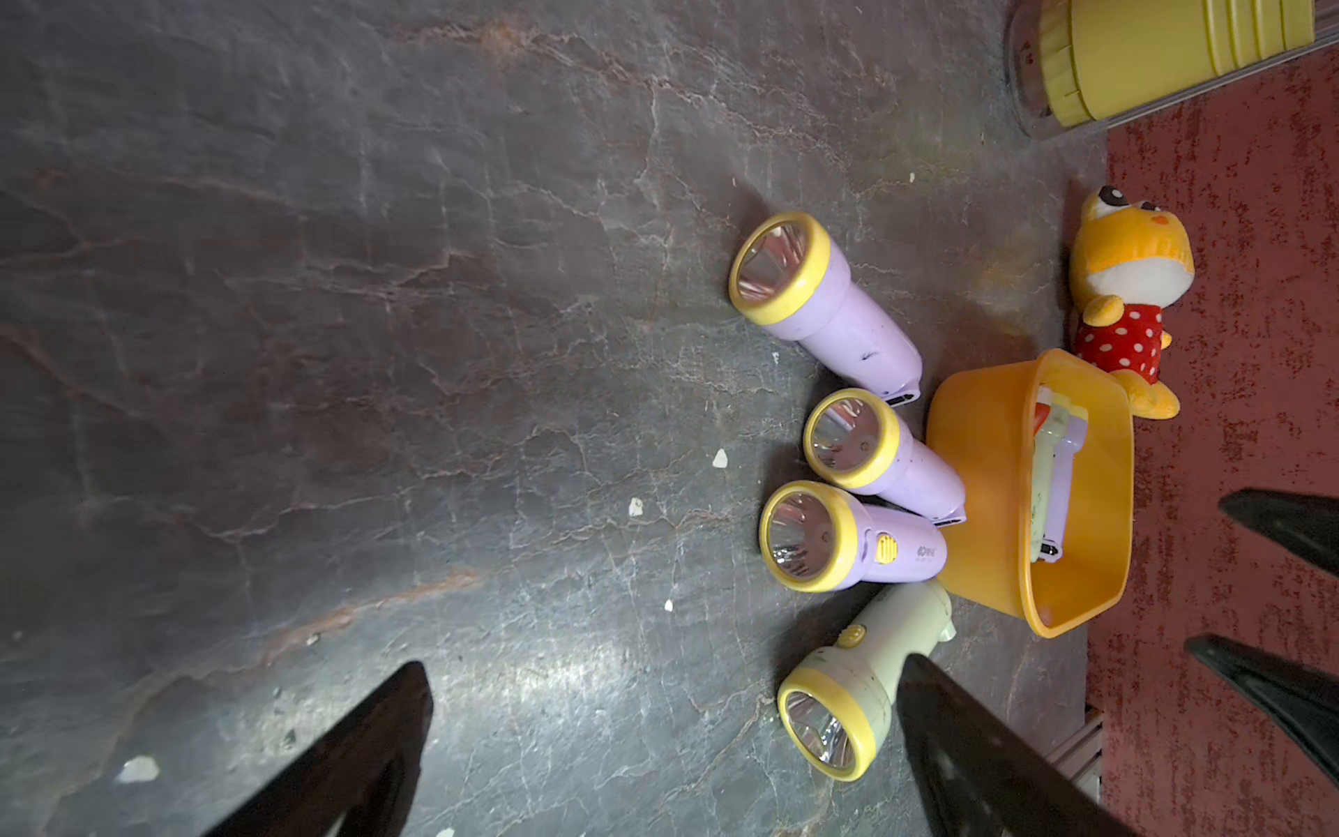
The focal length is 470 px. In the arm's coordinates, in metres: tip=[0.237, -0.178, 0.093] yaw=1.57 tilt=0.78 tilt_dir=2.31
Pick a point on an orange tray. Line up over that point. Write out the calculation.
Orange tray: pixel (971, 465)
Spot straight below the gripper: (522, 578)
Error right in the picture ≈ 0.263 m
Error up in the picture ≈ 0.026 m
Picture right, in the arm's axes = (cos(yaw), sin(yaw)) = (cos(1.57), sin(1.57)) = (0.001, 1.000)
Picture up, in the arm's axes = (-sin(yaw), cos(yaw)) = (-1.000, 0.001)
Move = error right × picture right + error up × picture up = 0.263 × (0.001, 1.000) + 0.026 × (-1.000, 0.001) = (-0.026, 0.263) m
Target = tip + move = (0.237, -0.178) + (-0.026, 0.263) = (0.211, 0.085) m
Length of the move = √((-0.026)² + 0.263²) = 0.264 m
Lined up already (within 0.02 m)? 0.264 ≥ 0.02, so no
